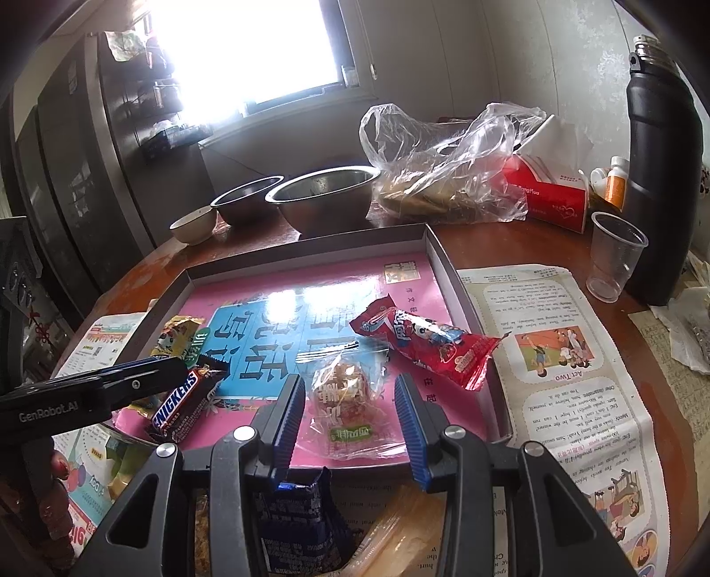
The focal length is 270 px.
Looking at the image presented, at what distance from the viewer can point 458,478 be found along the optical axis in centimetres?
5.7

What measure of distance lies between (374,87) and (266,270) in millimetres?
1171

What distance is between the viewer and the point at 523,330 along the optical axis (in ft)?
0.603

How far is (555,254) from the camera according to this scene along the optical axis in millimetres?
253

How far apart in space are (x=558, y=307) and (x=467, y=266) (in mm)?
105

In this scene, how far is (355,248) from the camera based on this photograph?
0.282 metres

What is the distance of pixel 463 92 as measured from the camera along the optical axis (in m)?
0.902

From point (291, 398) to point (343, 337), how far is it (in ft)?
0.350

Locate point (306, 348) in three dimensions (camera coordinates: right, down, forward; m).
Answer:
(-0.035, 0.028, 0.202)

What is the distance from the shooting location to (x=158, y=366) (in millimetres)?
127

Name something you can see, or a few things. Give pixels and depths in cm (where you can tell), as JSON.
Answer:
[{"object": "red snack packet", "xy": [422, 346], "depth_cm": 14.6}, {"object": "clear-wrapped candy", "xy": [349, 391]}]

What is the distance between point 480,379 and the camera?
109 millimetres

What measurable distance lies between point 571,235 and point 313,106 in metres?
1.207

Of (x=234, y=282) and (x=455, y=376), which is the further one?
(x=234, y=282)

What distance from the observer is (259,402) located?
170mm

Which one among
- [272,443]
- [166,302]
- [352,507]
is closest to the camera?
[272,443]

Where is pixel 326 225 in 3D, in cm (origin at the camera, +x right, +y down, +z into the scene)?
(-3.4, -11.5, 35.4)

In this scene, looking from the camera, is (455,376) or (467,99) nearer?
(455,376)
